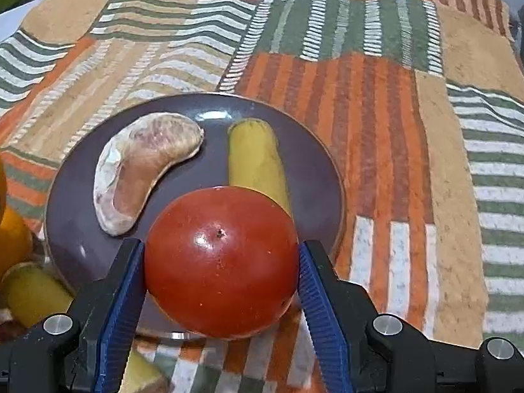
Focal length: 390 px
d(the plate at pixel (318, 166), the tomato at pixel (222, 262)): 17 centimeters
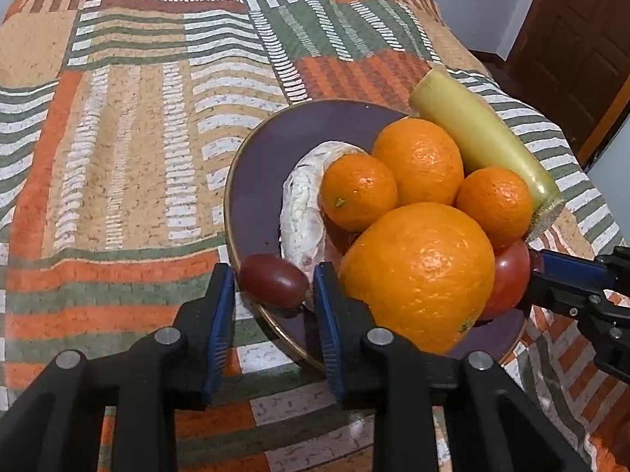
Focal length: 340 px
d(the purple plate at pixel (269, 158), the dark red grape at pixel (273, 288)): 8 centimeters
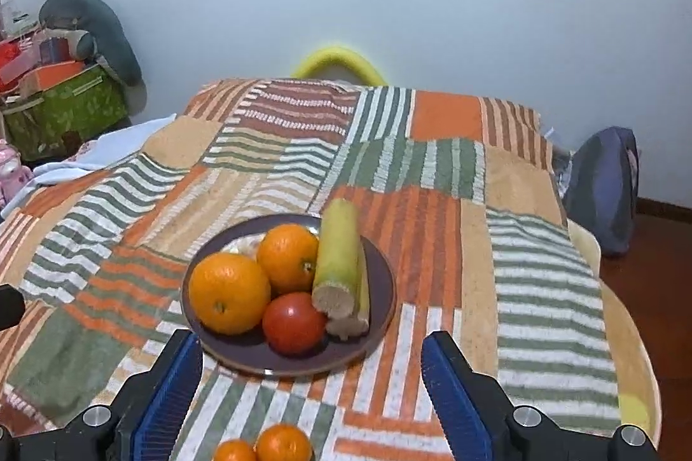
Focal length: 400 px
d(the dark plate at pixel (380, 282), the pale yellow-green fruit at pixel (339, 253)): 7 centimeters
